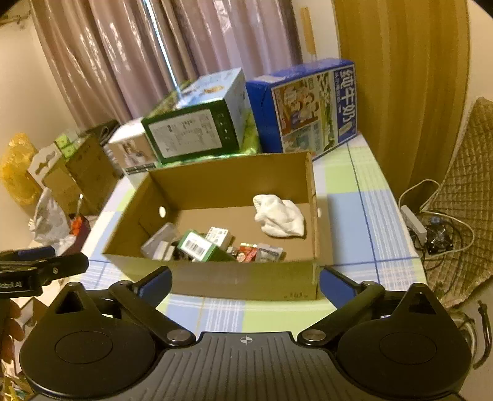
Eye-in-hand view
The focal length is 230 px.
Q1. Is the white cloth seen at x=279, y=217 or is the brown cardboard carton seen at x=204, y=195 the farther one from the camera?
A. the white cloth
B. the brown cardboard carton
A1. B

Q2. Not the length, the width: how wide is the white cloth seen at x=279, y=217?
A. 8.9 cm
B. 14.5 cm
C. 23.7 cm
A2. A

